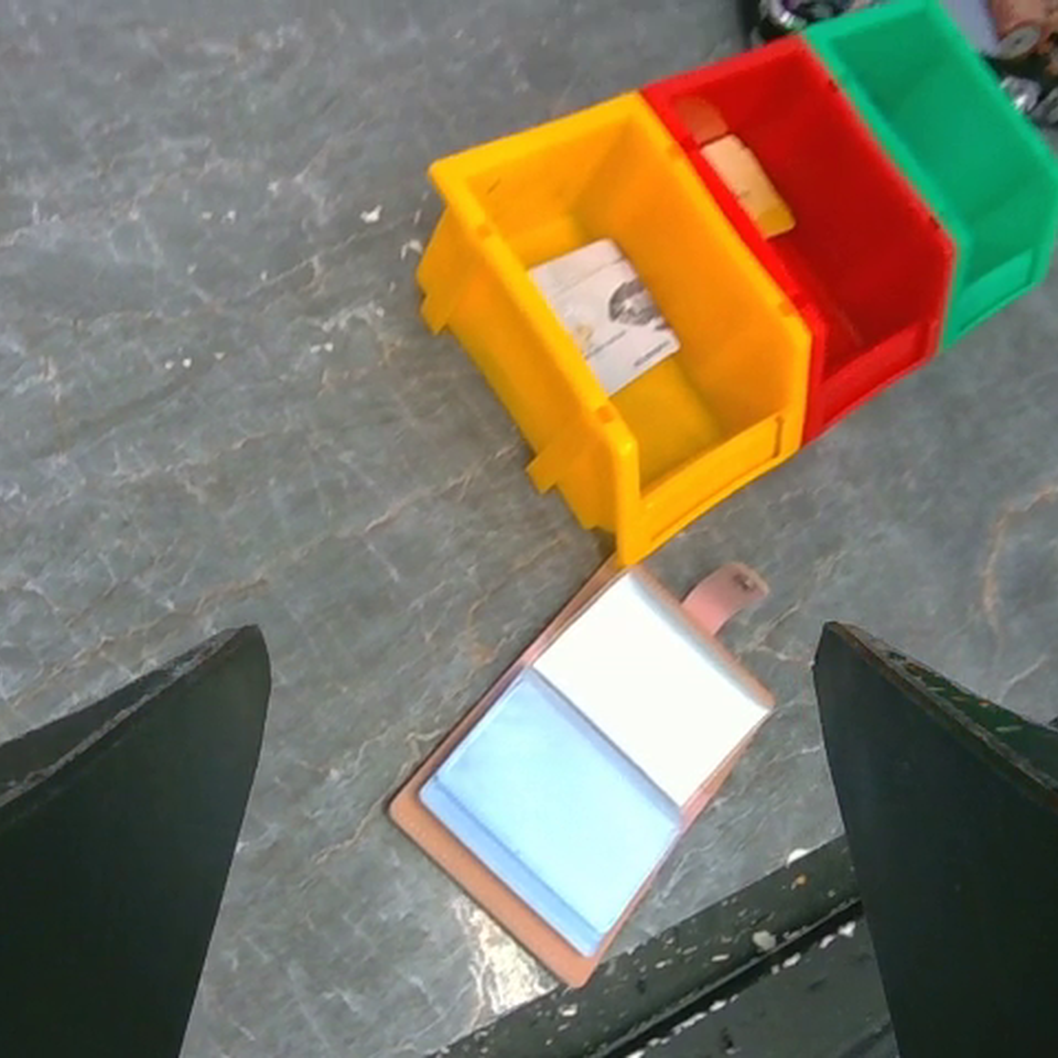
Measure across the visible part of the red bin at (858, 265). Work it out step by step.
True span ≈ 17.9 cm
Edges: (744, 54), (895, 378)
Span in the image = √((895 − 744)² + (378 − 54)²) = 357 px
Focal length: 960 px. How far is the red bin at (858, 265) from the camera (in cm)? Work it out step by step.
Distance from the camera = focal length × true span / span in the image = 960 × 17.9 / 357 = 48.1 cm
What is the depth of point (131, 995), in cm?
10.1
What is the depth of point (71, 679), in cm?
34.5
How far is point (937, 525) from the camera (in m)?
0.528
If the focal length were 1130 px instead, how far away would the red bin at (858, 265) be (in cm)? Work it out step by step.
Distance from the camera = focal length × true span / span in the image = 1130 × 17.9 / 357 = 56.7 cm
